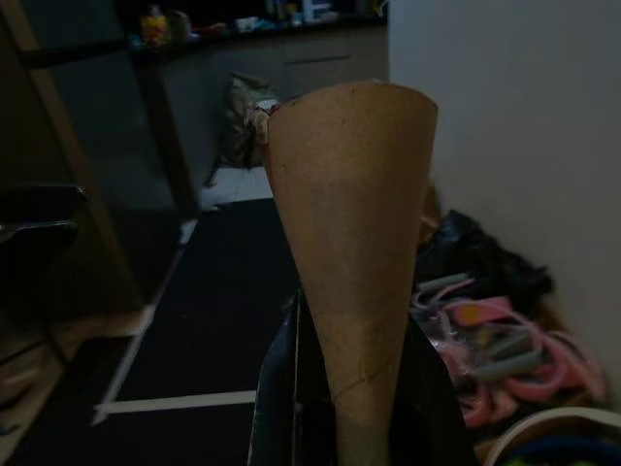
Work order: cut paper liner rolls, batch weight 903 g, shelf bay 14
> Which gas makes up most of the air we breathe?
Nitrogen
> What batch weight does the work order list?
903 g
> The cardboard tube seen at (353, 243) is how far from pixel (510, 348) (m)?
0.684 m
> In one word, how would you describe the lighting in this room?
Dim
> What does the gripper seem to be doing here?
Holding up a brown cone
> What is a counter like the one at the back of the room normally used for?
Preparing food and holding items
